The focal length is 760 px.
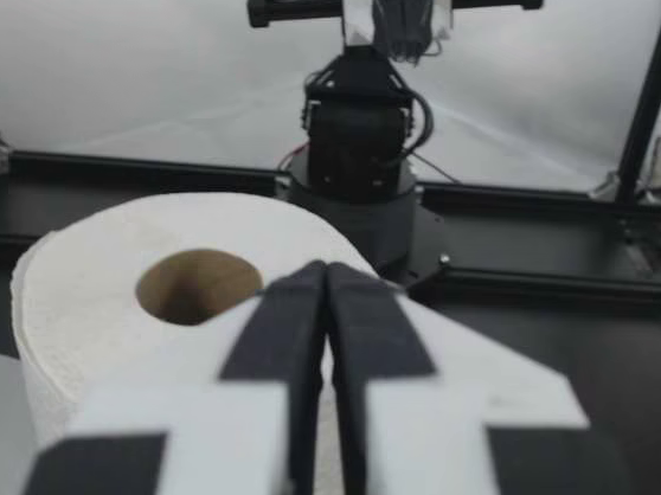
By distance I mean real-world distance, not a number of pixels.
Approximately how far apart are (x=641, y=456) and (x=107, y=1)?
2.006ft

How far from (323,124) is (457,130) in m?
0.279

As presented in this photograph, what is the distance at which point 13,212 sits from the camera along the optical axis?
700 millimetres

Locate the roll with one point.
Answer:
[122,309]

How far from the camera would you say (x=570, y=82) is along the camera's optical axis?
78.7 cm

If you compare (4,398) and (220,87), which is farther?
(220,87)

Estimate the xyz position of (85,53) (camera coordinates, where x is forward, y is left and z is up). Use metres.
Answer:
(0.760, 0.245, 0.195)

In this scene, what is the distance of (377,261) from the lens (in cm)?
64.9

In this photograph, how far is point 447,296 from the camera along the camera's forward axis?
0.645 m

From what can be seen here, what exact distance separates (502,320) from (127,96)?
0.448 m

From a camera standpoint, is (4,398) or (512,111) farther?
(512,111)

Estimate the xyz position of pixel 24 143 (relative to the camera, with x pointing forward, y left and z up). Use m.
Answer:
(0.798, 0.322, 0.109)

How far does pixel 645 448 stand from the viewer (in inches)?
20.40

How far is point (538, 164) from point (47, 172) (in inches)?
20.45

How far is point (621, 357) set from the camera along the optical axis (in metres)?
0.594

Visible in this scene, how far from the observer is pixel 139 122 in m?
0.805

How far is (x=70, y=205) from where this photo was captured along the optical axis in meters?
0.717
